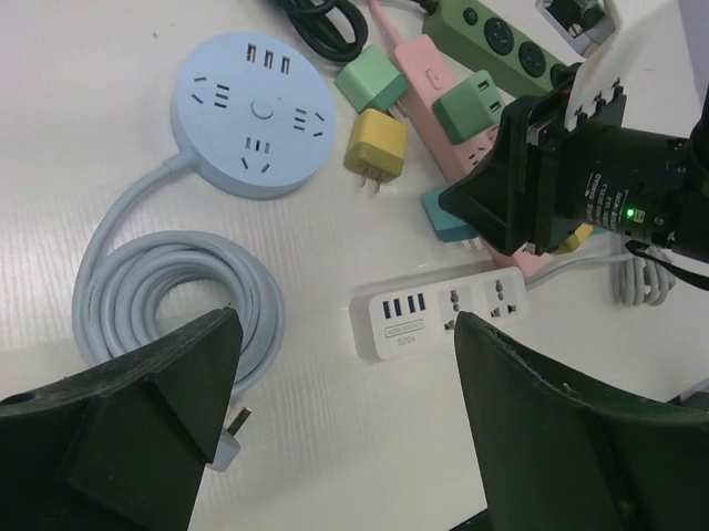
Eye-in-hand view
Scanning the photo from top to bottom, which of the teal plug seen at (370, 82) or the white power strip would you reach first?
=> the teal plug
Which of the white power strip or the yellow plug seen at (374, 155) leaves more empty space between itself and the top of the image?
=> the white power strip
